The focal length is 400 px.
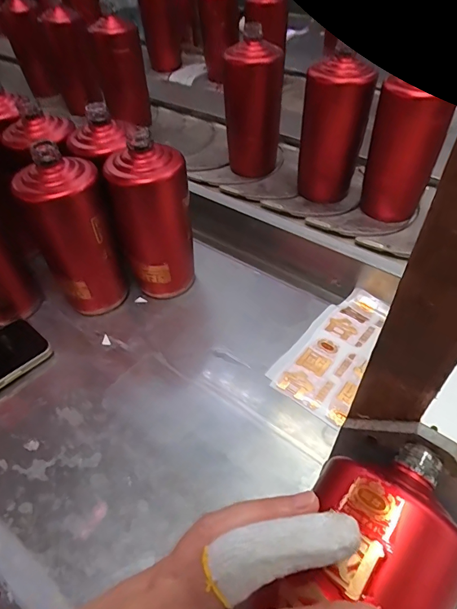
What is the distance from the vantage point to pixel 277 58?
0.550 meters

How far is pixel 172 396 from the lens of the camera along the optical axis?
408 millimetres

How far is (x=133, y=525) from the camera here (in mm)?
319

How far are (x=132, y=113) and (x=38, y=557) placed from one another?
717 millimetres

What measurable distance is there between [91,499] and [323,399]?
230mm

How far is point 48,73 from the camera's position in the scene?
2.737 ft

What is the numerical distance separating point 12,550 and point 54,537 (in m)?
0.031

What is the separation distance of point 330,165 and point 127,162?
0.937ft

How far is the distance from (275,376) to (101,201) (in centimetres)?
25.3

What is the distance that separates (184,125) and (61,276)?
49.1cm

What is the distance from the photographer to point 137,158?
0.398 metres

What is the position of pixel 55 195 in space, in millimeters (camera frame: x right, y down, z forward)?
(-164, -103, 380)

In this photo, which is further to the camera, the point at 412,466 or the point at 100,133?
the point at 100,133

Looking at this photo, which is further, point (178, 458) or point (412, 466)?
point (178, 458)

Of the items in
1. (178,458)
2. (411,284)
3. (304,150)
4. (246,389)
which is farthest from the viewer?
(304,150)

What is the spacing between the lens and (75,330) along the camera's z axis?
482 mm

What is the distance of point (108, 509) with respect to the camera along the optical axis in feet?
1.096

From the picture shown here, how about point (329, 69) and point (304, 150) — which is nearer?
point (329, 69)

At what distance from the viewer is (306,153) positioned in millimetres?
561

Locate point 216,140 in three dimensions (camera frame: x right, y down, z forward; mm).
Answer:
(-22, -301, 735)

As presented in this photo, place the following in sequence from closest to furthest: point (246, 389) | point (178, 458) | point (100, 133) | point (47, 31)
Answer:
point (178, 458) → point (246, 389) → point (100, 133) → point (47, 31)

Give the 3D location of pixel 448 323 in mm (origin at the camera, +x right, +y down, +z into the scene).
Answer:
(103, 9, 188)

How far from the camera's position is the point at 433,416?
36.6 cm
